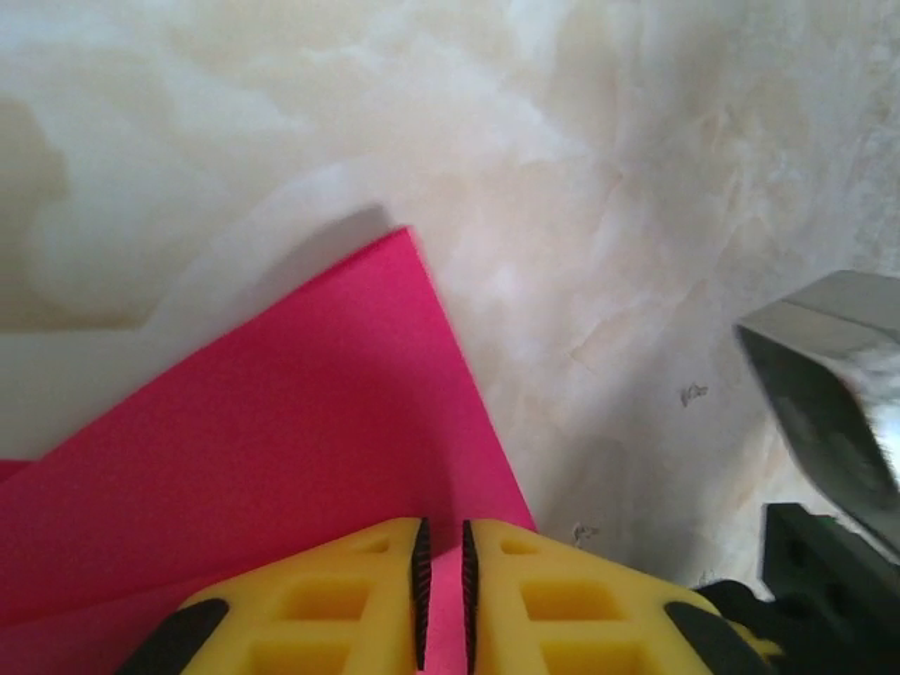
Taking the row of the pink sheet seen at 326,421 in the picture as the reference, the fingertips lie below it.
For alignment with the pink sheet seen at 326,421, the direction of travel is left.
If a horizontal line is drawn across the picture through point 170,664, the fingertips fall above it.
